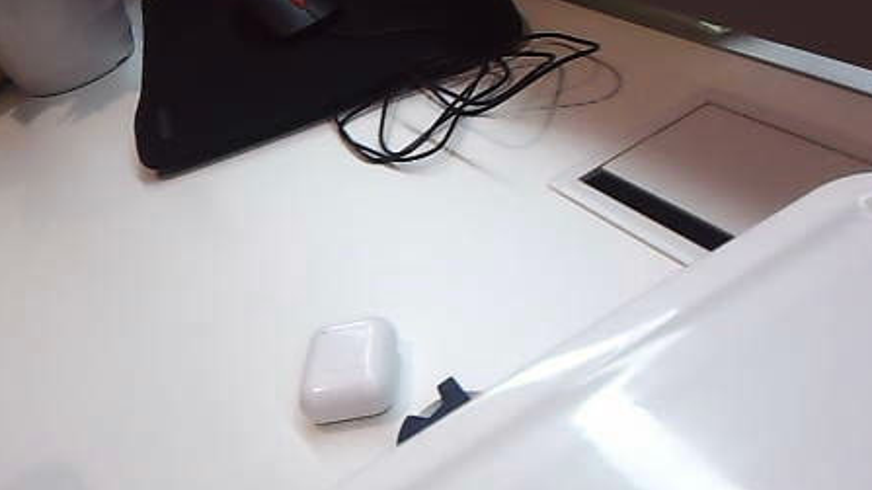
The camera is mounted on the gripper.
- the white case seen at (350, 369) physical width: 1.8 inches
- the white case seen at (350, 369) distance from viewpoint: 15.7 inches
